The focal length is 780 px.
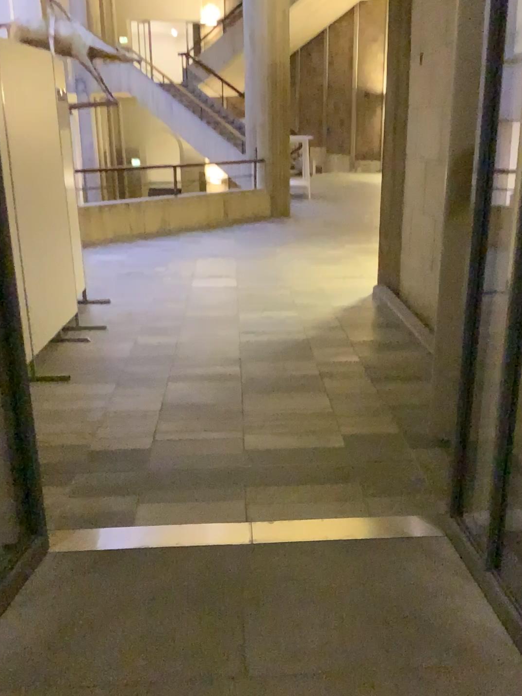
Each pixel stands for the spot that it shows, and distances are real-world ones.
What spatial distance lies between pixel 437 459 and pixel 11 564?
1.90 m

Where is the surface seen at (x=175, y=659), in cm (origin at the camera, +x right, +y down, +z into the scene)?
(-25, 92, 226)

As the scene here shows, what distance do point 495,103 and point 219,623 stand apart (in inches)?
71.7

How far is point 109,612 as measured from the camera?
2486mm

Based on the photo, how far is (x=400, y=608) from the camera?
97.5 inches

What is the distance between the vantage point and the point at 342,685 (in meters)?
2.14

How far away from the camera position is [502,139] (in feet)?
7.53

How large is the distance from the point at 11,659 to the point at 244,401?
7.47ft

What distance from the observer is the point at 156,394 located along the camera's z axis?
14.8 feet

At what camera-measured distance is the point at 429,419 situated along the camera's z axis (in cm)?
390

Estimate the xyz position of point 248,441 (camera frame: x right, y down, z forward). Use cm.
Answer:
(-6, 46, 381)

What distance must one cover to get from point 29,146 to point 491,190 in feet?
10.1

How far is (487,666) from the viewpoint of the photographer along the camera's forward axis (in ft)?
7.20

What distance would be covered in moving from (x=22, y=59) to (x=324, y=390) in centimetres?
264

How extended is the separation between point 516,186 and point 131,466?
2.13m

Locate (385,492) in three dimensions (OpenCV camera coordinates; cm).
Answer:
(53, 61, 326)

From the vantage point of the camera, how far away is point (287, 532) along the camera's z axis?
9.73 feet

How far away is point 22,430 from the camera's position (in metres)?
2.80
